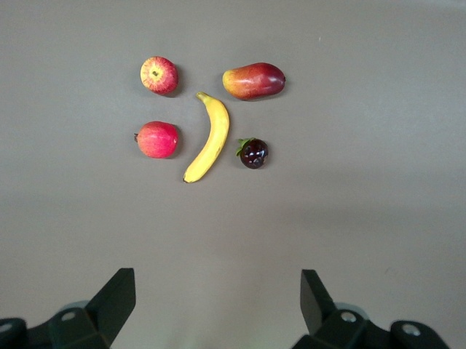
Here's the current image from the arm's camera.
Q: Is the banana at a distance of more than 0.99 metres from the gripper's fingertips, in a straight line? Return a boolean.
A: false
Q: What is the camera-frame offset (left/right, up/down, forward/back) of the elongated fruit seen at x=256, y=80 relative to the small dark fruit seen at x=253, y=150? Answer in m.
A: right by 0.005 / up by 0.130 / back by 0.028
